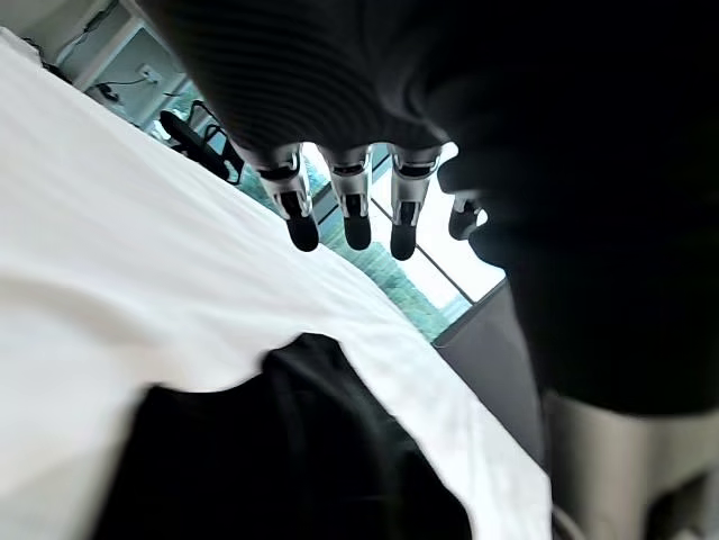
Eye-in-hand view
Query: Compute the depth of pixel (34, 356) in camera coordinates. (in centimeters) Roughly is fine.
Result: Somewhere near 13 cm.
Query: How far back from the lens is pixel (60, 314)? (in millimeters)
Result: Looks like 156 mm.
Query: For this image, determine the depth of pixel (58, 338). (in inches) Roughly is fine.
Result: Roughly 6 in from the viewpoint.
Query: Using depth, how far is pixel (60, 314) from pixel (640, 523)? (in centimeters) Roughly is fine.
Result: They're about 22 cm apart.
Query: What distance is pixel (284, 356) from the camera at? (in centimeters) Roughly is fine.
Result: Its depth is about 26 cm.
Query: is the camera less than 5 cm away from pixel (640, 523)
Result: No.
